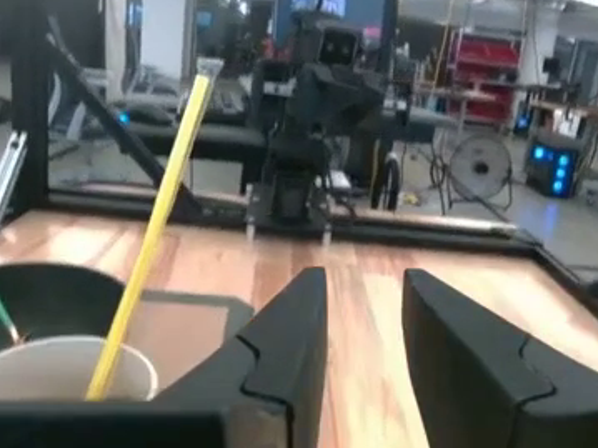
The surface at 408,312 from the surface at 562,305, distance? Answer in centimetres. ~62.9 centimetres.
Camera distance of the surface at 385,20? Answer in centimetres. ~98.1 centimetres.
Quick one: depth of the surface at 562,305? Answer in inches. ~25.4 inches.
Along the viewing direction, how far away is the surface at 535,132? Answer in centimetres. ~512.6 centimetres.
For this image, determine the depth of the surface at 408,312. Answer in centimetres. ~9.8 centimetres.
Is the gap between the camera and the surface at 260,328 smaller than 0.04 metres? No.
